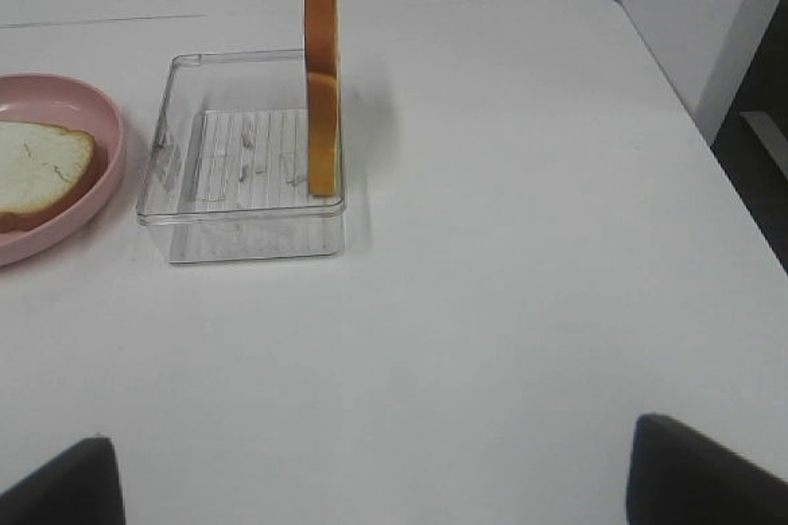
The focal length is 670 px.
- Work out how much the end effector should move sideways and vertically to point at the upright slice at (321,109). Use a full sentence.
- The horizontal and vertical correction to target the upright slice at (321,109) is 2 cm to the left and 3 cm up.
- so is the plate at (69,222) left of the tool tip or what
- Yes.
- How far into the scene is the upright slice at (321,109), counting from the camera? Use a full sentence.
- The camera is separated from the upright slice at (321,109) by 44 cm.
